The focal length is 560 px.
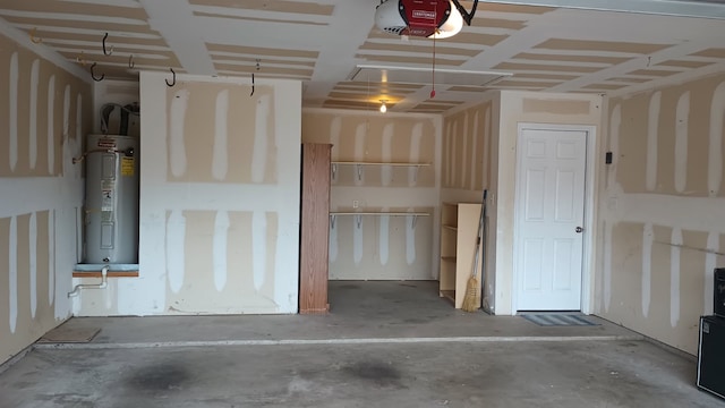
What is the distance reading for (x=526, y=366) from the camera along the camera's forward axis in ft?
14.2

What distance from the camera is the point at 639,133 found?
17.5 feet

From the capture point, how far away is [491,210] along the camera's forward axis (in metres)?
6.07

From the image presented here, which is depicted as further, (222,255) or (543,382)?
(222,255)

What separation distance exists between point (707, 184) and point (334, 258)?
4.76 metres

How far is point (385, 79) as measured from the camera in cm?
541

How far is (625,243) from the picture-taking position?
5.50 m

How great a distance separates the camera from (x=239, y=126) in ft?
18.4

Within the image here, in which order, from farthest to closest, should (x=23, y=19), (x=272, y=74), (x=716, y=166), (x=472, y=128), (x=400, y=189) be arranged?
(x=400, y=189) > (x=472, y=128) > (x=272, y=74) > (x=716, y=166) > (x=23, y=19)

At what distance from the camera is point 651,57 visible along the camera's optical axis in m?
4.21

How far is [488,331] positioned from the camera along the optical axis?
522cm

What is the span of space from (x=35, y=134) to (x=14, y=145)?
39 centimetres

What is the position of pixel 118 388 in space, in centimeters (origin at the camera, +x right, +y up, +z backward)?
(-161, -122, -368)

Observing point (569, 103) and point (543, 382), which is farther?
point (569, 103)

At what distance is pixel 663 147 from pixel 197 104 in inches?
173

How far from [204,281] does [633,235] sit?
4.24 metres

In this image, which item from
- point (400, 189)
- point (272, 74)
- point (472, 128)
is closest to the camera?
point (272, 74)

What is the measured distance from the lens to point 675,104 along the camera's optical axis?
488 centimetres

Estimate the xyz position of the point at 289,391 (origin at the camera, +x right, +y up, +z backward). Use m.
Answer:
(-0.48, -1.24, -3.69)

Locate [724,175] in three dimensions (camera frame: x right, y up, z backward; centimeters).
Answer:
(283, 23, -436)

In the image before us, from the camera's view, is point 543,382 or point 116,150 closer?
point 543,382

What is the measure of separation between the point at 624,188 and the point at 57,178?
5.32 metres

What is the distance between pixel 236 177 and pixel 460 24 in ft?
10.8
